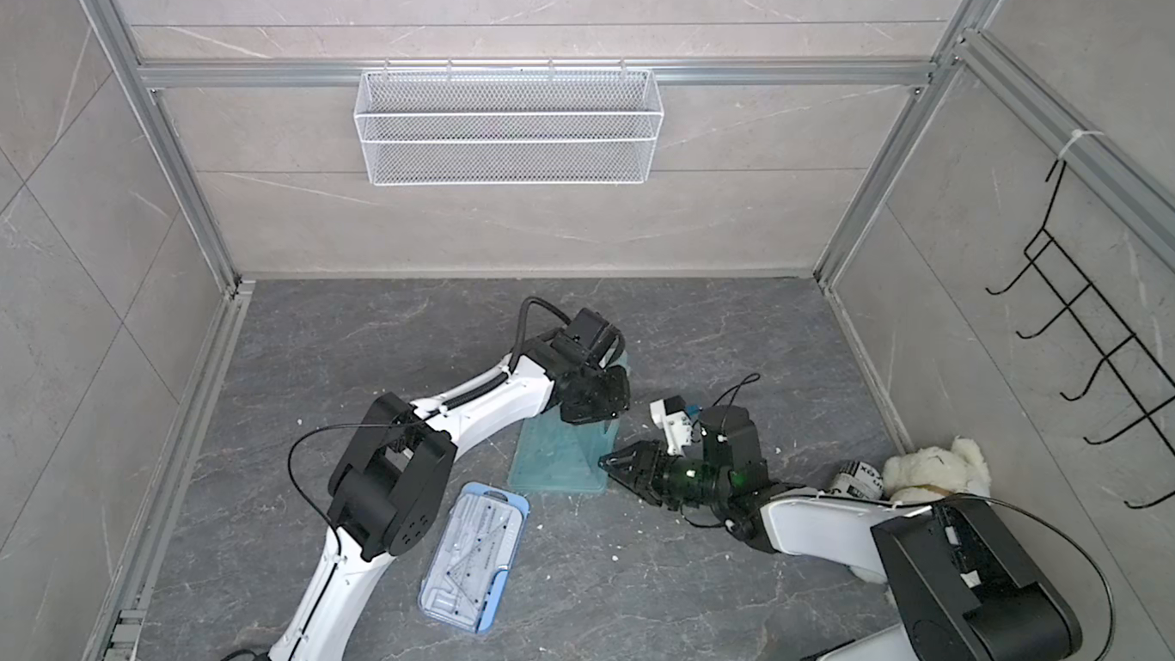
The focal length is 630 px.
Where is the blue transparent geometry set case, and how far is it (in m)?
(463, 582), 0.843 m
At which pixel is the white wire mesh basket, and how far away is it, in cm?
(596, 136), 90.1 cm
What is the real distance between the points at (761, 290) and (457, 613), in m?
0.82
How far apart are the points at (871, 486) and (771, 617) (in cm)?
25.1
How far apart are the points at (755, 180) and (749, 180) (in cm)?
1.1
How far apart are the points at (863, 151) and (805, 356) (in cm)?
35.9
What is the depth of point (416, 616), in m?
0.83
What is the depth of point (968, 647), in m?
0.43
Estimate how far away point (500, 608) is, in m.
0.84
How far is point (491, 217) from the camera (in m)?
1.17
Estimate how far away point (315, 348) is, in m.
1.13
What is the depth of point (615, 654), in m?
0.80
